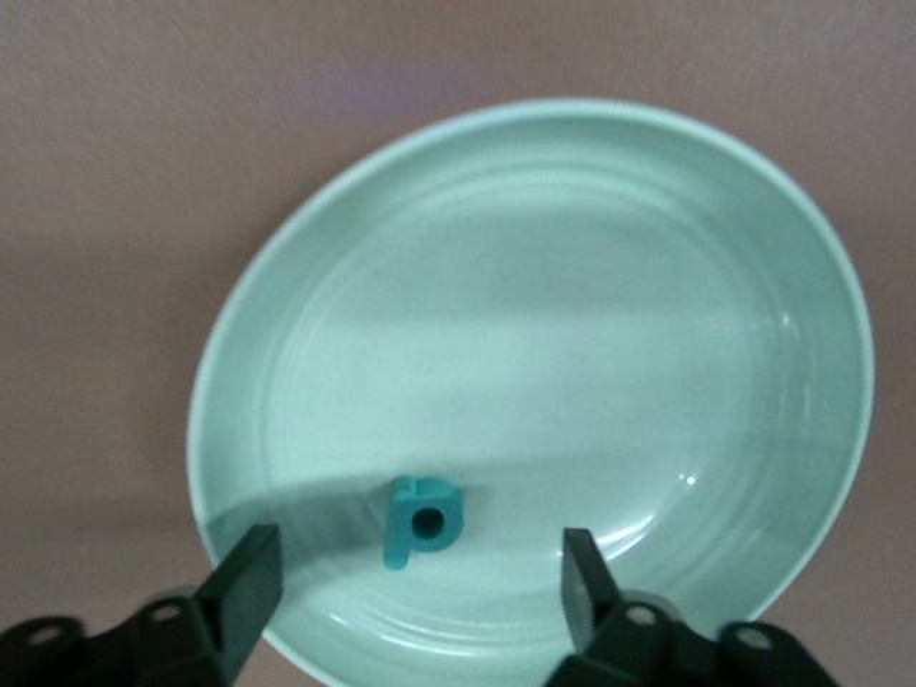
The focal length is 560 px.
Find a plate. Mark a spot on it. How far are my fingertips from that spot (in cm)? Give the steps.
Where the fingertips would meet: at (425, 547), depth ≈ 16.4 cm
Plate: at (577, 311), depth ≈ 16.5 cm
Forward = object depth - fingertip depth = 16.5 - 16.4 = 0.1 cm
Right of the fingertips ≈ 4.5 cm
Down from the fingertips ≈ -7.0 cm
Straight-line distance = √(forward² + right² + down²) = √(0.1² + 4.5² + (-7.0)²) = 8.3 cm
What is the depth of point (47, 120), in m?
0.137
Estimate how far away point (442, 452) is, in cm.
17.5
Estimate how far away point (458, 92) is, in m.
0.146
